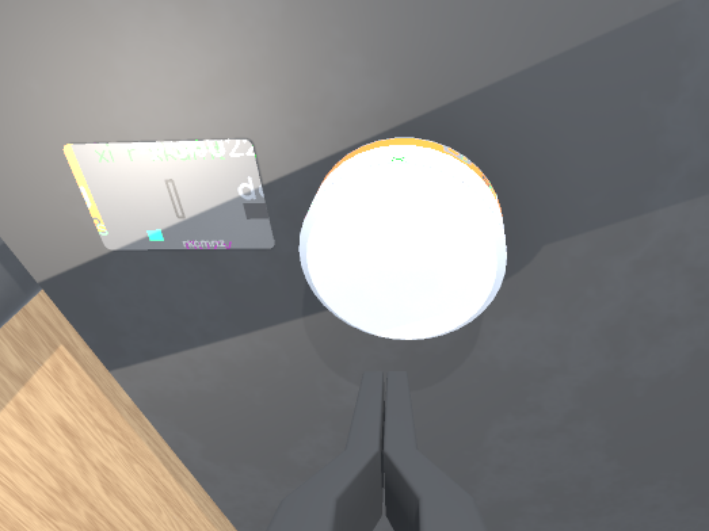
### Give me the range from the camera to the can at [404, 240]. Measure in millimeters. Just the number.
213

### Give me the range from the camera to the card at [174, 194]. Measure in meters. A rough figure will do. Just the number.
0.26

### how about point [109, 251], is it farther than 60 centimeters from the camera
No

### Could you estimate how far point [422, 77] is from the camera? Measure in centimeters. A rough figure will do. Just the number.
21

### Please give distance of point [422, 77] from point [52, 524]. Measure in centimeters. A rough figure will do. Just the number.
66

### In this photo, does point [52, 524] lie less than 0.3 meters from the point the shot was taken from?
No

